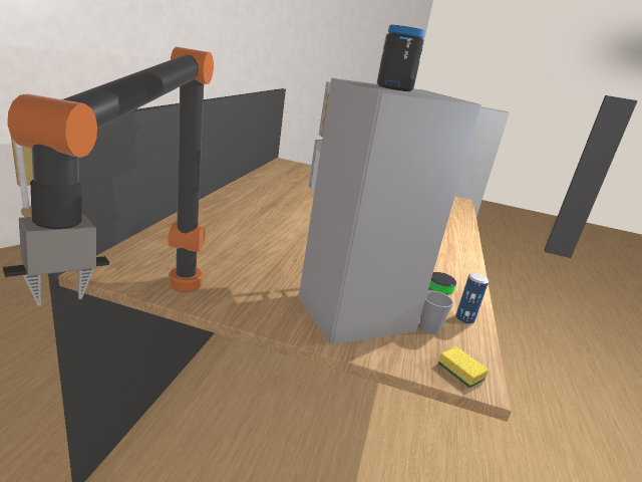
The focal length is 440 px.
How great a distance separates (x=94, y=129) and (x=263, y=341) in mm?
604

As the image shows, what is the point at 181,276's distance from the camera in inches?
44.50

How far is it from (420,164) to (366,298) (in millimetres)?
322

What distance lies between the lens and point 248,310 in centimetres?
110.0

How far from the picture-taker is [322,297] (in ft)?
3.455

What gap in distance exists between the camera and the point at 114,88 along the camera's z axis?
64.7cm

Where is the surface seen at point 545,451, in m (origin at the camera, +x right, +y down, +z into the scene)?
(0.946, 0.887, 1.862)

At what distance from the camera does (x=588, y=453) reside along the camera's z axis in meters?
1.888

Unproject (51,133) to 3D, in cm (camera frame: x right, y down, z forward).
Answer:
(-31.7, -12.7, 51.9)

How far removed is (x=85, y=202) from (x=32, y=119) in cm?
68.4

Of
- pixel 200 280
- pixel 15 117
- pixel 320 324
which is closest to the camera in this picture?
pixel 15 117

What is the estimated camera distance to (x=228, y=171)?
1938 mm

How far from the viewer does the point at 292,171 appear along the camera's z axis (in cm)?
232.3

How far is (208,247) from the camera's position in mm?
1380

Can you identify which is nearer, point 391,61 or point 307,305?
point 391,61

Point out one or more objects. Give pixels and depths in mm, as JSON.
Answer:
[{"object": "cup", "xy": [433, 312], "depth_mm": 1094}, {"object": "can", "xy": [471, 298], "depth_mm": 1164}, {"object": "sponge", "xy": [462, 367], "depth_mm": 975}]

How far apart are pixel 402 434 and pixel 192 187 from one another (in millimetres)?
1379

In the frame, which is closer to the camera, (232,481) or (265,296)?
(265,296)
